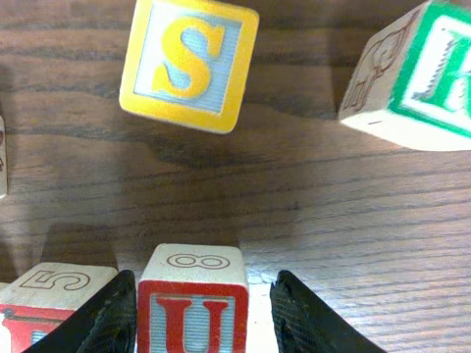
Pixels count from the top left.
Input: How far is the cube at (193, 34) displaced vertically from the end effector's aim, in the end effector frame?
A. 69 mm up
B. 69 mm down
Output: A
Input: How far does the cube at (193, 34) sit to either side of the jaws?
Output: 1 mm to the left
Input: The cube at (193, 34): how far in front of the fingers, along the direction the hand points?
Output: 13 mm
